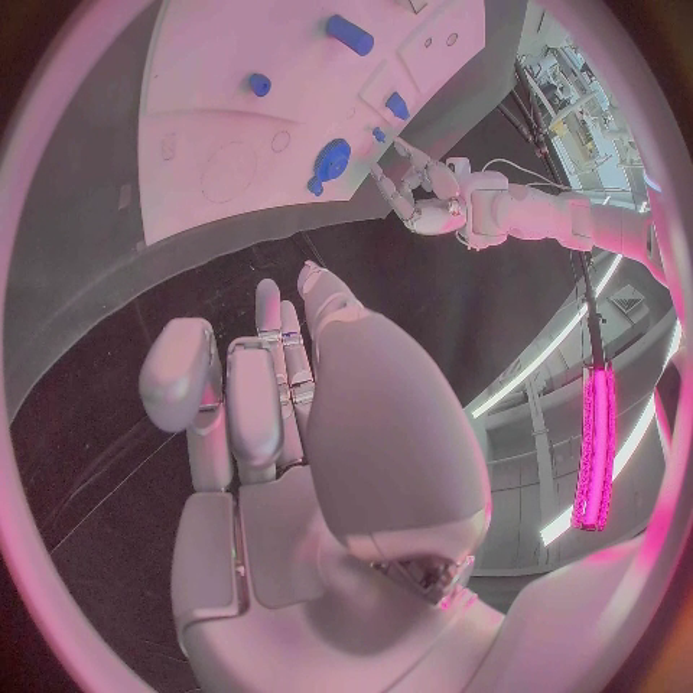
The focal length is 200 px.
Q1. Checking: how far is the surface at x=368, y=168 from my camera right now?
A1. 32.9 cm

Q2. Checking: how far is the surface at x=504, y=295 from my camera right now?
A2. 72.1 cm

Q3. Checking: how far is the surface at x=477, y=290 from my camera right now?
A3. 75.4 cm

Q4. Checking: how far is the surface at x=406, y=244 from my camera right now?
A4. 79.3 cm

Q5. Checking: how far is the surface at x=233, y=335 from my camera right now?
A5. 67.1 cm

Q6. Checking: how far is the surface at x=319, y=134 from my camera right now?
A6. 18.8 cm

